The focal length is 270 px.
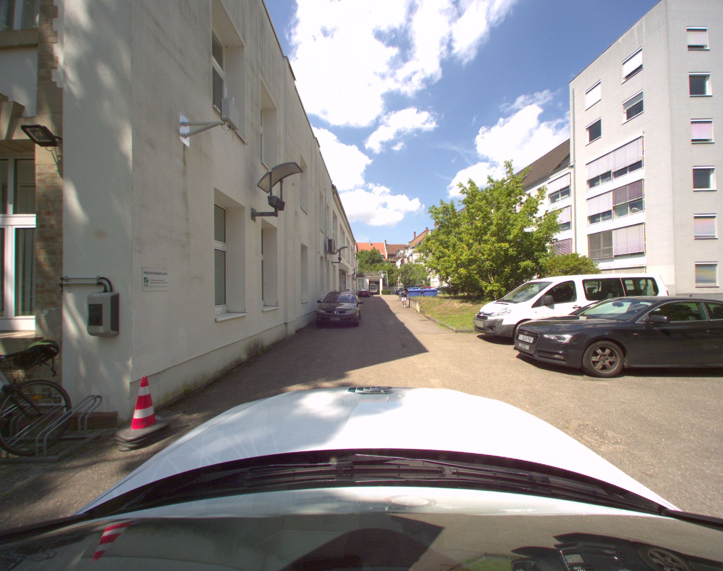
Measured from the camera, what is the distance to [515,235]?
14.5m

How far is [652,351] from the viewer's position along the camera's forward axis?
15.1ft

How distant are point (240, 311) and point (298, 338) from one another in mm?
2846

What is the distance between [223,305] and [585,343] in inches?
263

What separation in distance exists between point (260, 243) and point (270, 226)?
3.64 ft

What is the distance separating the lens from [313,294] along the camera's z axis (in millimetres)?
12585

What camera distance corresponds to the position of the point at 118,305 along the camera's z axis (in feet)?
10.1

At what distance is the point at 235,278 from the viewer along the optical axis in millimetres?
5825

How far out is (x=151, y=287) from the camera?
10.8 feet

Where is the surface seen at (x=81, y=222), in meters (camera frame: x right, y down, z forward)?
(-3.27, -0.70, 3.11)

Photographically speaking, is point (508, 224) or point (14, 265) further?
point (508, 224)

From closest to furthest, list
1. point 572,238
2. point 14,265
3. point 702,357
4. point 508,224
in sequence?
1. point 14,265
2. point 702,357
3. point 508,224
4. point 572,238

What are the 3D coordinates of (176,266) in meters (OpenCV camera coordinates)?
(-2.64, -0.23, 3.77)

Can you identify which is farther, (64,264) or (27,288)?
(27,288)

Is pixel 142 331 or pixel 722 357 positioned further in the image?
pixel 722 357

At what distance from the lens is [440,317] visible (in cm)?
1310

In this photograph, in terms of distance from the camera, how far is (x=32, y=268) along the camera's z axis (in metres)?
3.69

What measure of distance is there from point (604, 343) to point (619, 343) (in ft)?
0.95

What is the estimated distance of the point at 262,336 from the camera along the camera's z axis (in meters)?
6.71

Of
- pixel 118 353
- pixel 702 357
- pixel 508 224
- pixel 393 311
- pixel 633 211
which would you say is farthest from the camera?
pixel 633 211

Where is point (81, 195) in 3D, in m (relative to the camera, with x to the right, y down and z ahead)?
(-3.28, -1.01, 3.12)

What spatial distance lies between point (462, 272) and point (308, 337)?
972 centimetres

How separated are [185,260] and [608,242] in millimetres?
28566
